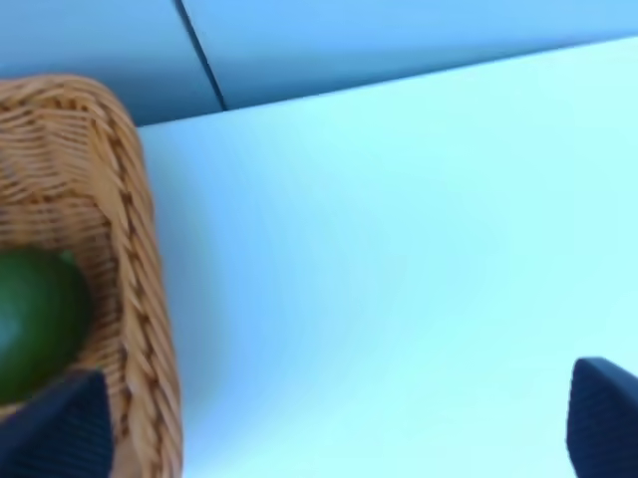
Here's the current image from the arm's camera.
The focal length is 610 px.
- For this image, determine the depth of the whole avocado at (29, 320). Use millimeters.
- Approx. 265 millimeters
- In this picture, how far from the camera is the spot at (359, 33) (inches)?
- Approx. 13.1 inches
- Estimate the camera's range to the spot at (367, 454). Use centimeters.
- Approx. 31.1 centimeters
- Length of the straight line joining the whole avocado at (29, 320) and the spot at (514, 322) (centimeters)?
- Approx. 23.8 centimeters
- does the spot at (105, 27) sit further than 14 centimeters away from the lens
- Yep
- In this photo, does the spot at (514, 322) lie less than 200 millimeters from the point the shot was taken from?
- Nope
